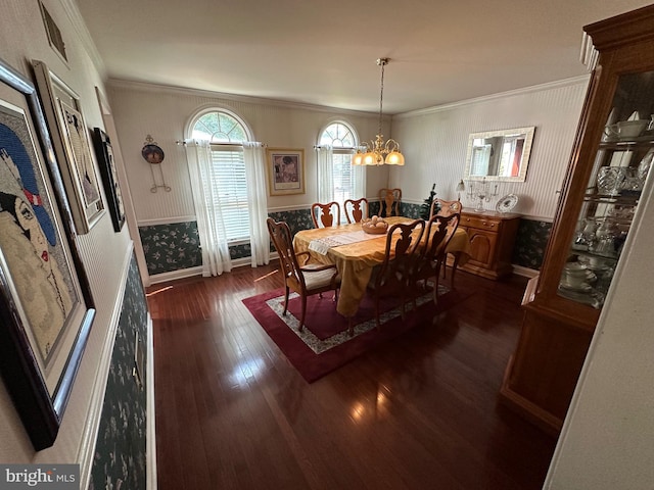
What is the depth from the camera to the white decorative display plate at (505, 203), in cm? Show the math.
Edges: (497, 211), (517, 195)
True size across the line of sight ≈ 35.5 cm
Size in the image = √((517 - 497)² + (211 - 195)²) = 26 px
Focal length ≈ 260 px
Depth = focal length × true size / size in the image = 260 × 35.5 / 26 = 355.0 cm
